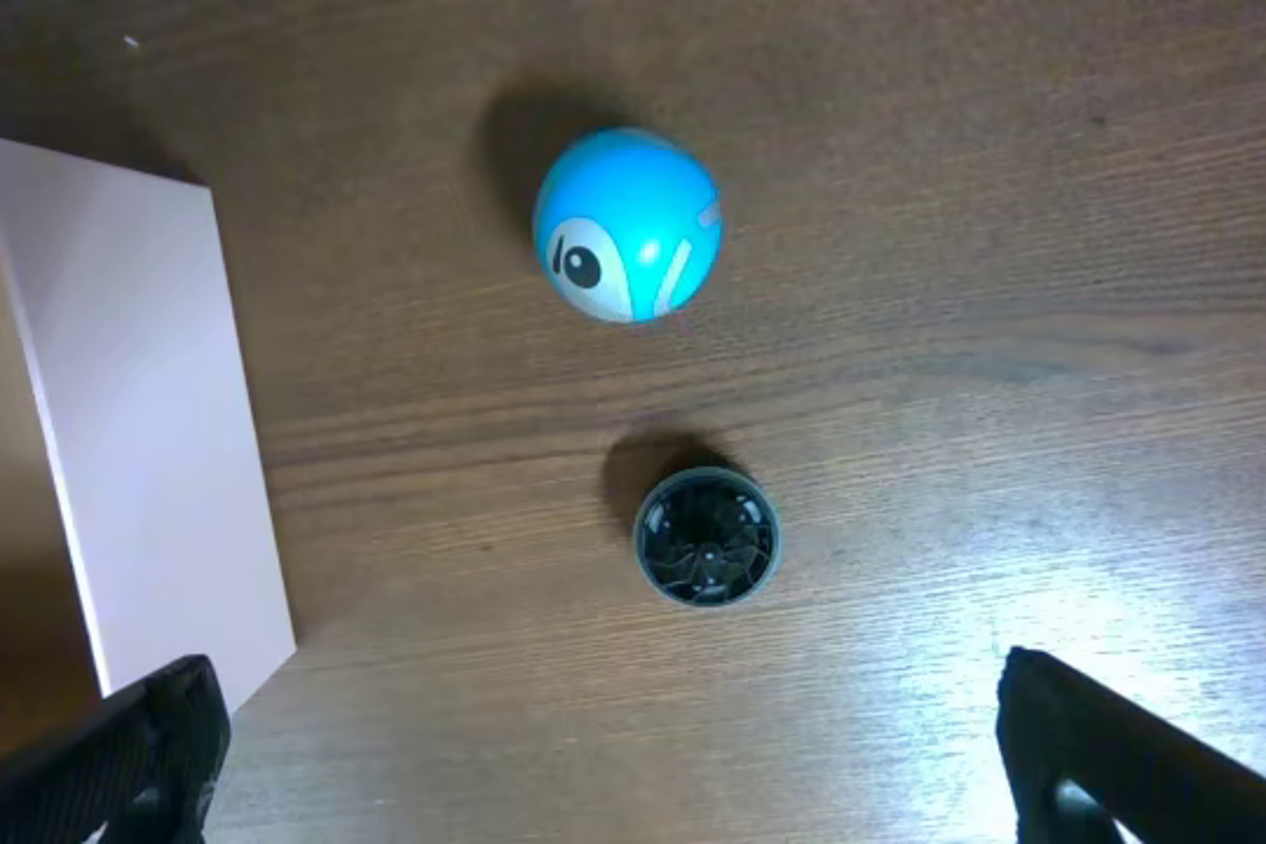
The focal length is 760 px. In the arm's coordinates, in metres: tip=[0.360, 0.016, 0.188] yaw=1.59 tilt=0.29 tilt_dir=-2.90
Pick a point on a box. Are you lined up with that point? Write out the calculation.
Box: at (106, 582)
Spot straight below the gripper: (628, 435)
Error right in the image ≈ -0.144 m
Error up in the image ≈ -0.028 m
Image right, in the arm's axes = (cos(yaw), sin(yaw)) = (cos(1.59), sin(1.59)) = (-0.019, 1.000)
Image up, in the arm's axes = (-sin(yaw), cos(yaw)) = (-1.000, -0.019)
Move = error right × image right + error up × image up = -0.144 × (-0.019, 1.000) + (-0.028) × (-1.000, -0.019) = (0.031, -0.143) m
Goal = tip + move = (0.360, 0.016) + (0.031, -0.143) = (0.391, -0.127) m
Distance to move = √(0.031² + (-0.143)²) = 0.146 m
Lined up (within 0.02 m)? 0.146 ≥ 0.02, so no
